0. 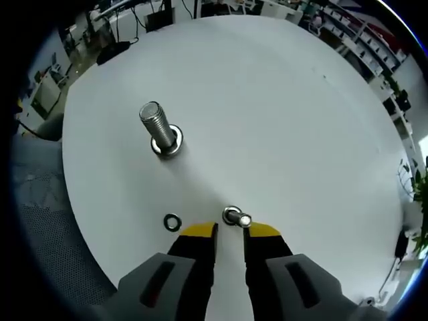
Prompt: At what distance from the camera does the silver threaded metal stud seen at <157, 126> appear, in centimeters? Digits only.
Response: 10.4

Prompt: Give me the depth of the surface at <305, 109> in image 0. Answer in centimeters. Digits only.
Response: 20.1

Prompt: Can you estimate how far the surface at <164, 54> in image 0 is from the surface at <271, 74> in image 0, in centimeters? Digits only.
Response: 22.6

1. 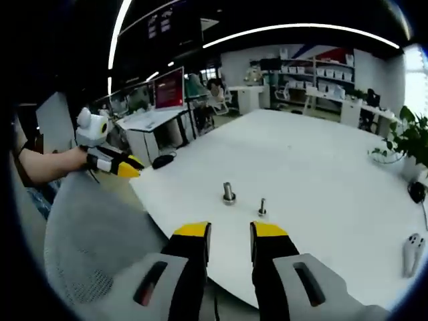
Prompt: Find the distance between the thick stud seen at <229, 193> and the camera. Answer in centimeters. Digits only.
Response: 36.9

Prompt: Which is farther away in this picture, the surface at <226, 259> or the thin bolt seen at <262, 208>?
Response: thin bolt seen at <262, 208>

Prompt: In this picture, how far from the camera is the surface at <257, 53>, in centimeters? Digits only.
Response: 422.6

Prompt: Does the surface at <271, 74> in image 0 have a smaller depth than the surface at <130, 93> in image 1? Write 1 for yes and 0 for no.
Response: 1

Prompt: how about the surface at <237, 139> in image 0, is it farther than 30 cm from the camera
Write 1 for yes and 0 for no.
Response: 0

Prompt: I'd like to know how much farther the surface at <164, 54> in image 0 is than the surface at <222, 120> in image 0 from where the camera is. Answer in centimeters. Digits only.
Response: 4.6

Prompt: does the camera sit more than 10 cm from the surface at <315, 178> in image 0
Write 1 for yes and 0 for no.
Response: 1

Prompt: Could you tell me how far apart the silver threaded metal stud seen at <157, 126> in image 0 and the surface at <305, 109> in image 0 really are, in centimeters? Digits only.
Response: 22.4

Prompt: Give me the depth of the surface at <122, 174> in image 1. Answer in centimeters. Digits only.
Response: 23.8

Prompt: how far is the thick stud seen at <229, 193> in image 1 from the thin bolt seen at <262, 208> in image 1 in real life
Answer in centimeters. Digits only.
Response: 9.7

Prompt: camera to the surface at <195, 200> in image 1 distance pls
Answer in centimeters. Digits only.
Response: 41.0

